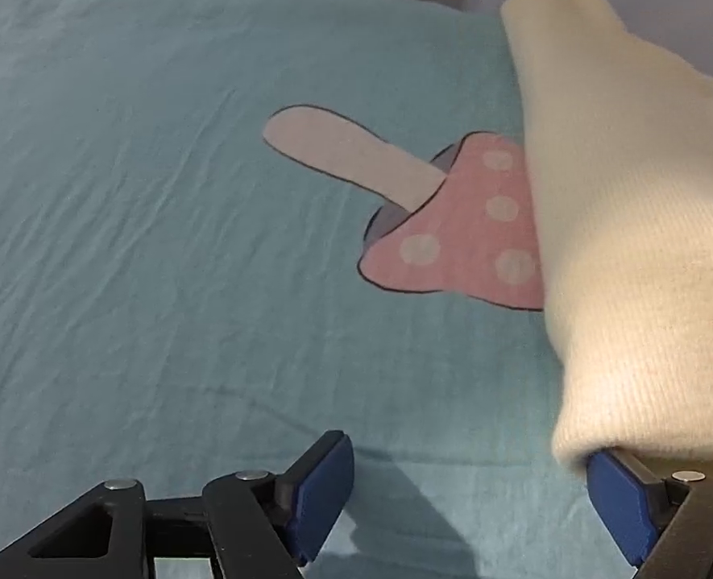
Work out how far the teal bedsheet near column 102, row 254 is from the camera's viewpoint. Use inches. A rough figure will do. I'd say 8 in.
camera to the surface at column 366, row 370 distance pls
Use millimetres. I'd say 184 mm.
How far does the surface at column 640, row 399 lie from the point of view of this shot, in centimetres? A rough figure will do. Somewhere near 13 cm.
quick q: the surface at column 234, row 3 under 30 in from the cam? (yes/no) yes
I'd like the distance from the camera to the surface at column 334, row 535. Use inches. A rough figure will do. Around 6 in.
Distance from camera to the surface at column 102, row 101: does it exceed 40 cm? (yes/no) no
